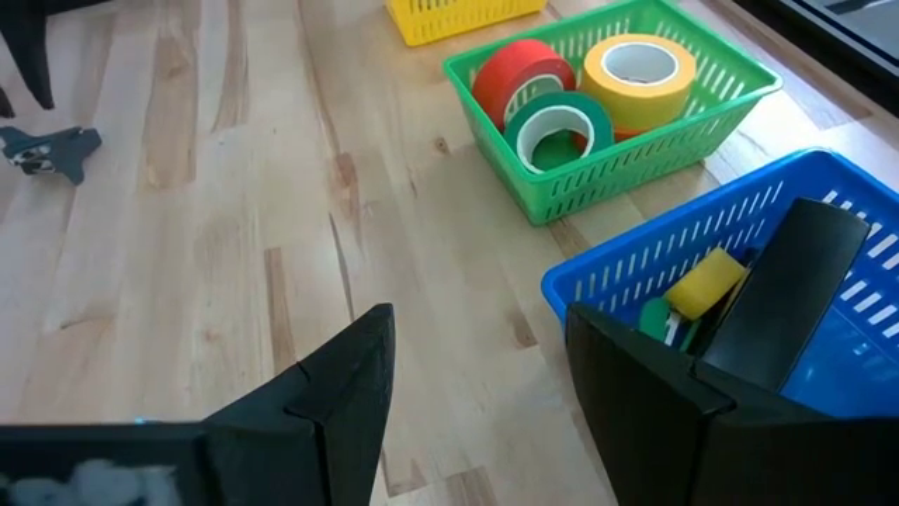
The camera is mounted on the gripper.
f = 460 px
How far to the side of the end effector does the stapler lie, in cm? About 12.3 cm right, I think.
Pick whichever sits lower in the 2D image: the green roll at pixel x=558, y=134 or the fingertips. In the 2D image, the fingertips appear lower than the green roll at pixel x=558, y=134.
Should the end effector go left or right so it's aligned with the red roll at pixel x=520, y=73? Right, as far as I can tell.
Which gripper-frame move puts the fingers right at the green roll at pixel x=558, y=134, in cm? 6.0 cm right, 2.3 cm up and 20.0 cm forward in the gripper frame.
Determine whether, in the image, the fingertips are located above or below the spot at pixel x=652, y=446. The fingertips appear above the spot at pixel x=652, y=446 in the image.
